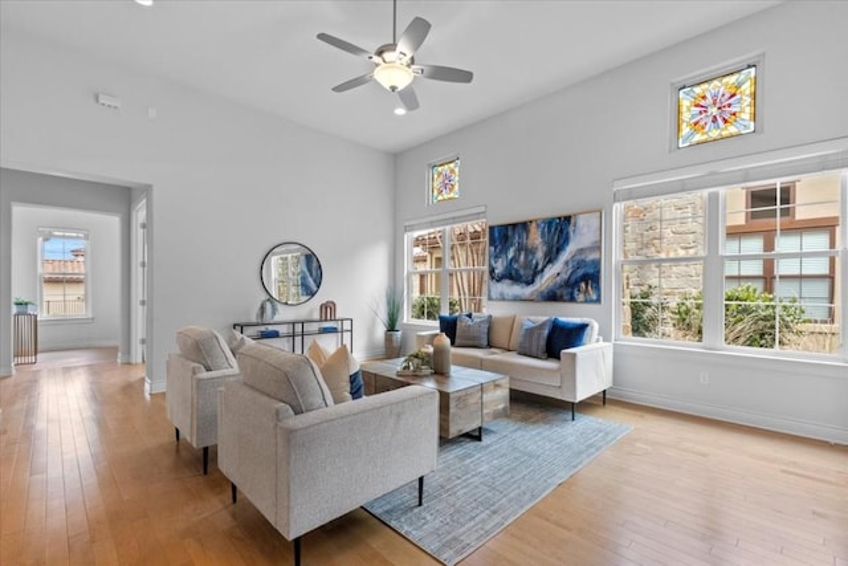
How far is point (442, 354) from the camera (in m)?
3.50
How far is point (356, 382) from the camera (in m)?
2.25
